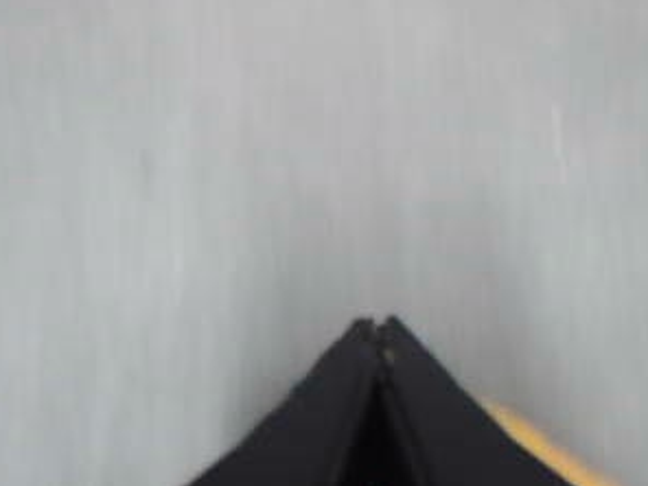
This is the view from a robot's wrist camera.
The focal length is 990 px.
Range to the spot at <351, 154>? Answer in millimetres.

About 326 millimetres from the camera.

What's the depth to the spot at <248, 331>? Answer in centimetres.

The depth is 29.4 centimetres.

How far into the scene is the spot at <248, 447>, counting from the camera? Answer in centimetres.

It's roughly 9.8 centimetres from the lens.

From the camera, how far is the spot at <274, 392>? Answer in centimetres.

It's roughly 28.3 centimetres from the lens.

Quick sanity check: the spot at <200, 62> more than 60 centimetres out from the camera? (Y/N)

N

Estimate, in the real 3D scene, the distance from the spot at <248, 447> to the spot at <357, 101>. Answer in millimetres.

My estimate is 251 millimetres.

